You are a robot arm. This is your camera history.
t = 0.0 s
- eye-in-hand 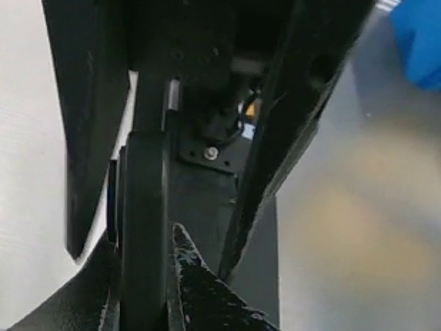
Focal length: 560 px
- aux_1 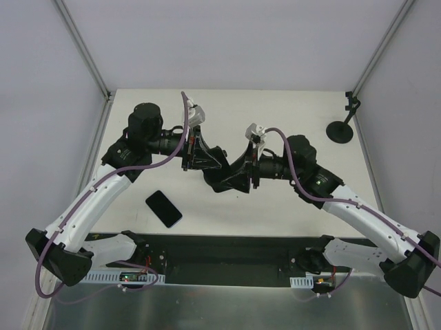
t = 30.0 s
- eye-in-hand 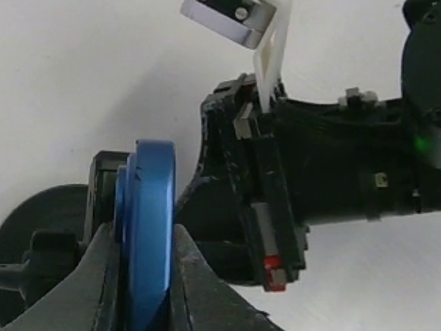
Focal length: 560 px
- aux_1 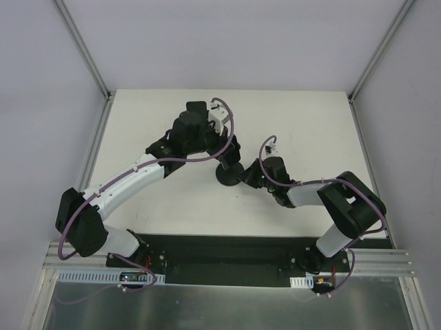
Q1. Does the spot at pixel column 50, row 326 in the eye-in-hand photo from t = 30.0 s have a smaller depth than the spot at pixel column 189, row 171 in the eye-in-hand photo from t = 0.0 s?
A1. Yes.

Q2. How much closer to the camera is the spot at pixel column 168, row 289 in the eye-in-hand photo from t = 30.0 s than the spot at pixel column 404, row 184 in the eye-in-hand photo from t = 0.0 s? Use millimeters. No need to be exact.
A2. 635mm.

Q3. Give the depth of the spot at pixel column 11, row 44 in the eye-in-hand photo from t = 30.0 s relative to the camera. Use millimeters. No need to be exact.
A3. 387mm.

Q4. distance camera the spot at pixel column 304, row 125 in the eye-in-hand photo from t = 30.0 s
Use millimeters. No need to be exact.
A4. 257mm.

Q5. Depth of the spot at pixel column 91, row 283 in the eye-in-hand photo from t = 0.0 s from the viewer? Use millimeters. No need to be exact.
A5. 98mm.

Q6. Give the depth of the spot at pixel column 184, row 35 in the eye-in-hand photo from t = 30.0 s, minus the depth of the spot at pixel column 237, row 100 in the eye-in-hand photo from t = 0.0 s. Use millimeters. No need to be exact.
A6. -183mm.

